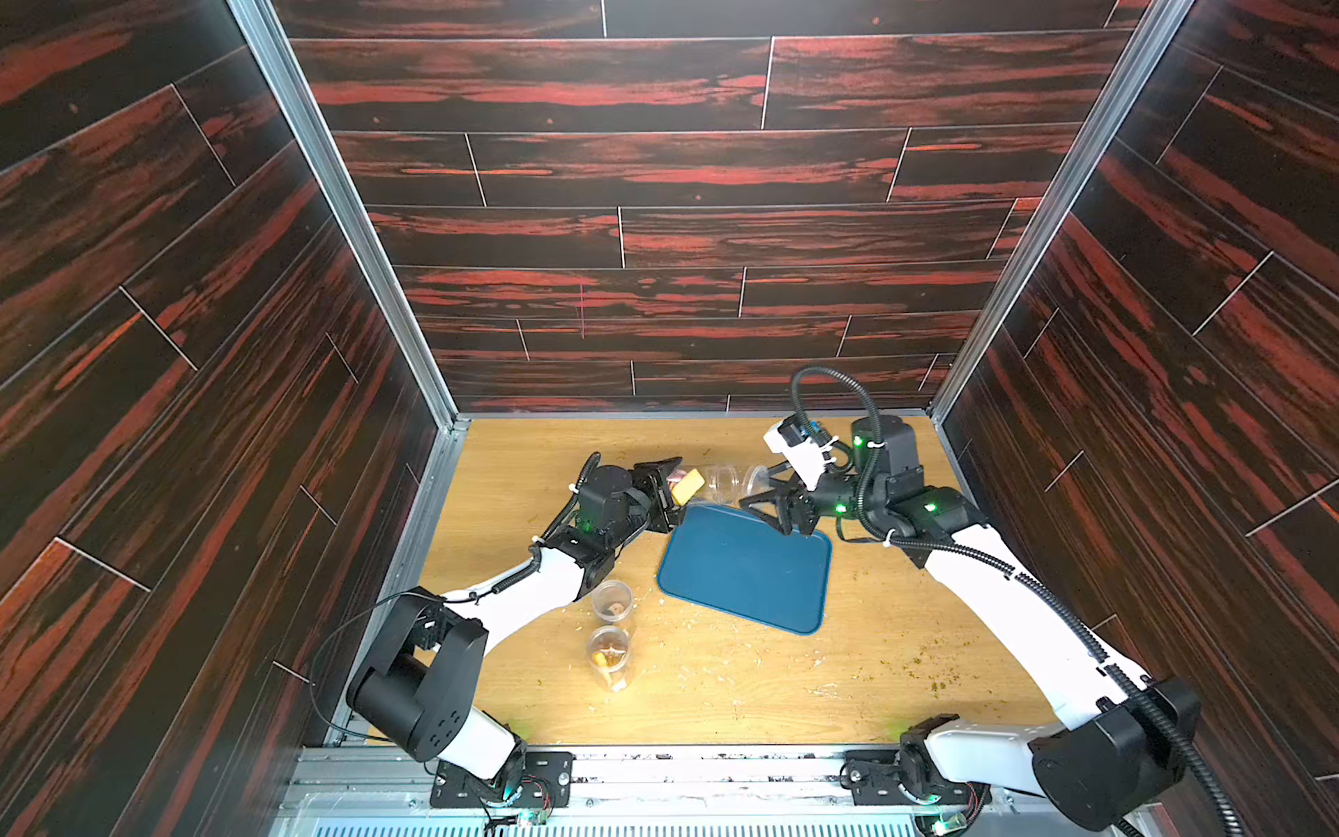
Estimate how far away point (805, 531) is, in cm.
65.3
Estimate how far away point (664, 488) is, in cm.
75.8
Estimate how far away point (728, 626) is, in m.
0.904
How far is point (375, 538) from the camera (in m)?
0.974
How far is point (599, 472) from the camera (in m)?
0.676
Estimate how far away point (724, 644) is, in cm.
88.4
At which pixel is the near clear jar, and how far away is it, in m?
(609, 648), 0.791 m
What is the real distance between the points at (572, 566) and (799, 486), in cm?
29.7
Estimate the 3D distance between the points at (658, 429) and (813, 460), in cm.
60.7
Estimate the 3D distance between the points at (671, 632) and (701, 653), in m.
0.062
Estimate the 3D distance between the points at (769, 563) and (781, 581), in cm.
4.1
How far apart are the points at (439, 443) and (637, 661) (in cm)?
73.3
